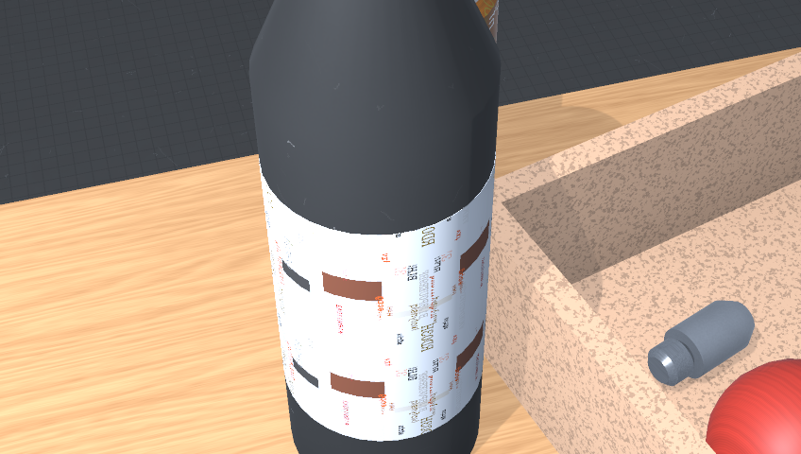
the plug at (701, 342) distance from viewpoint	53.6 centimeters
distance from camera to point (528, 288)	49.7 centimeters
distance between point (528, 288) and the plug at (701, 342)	8.6 centimeters
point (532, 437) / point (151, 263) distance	18.8 centimeters
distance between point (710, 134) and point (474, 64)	20.7 centimeters
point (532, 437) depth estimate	53.5 centimeters
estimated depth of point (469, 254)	43.5 centimeters
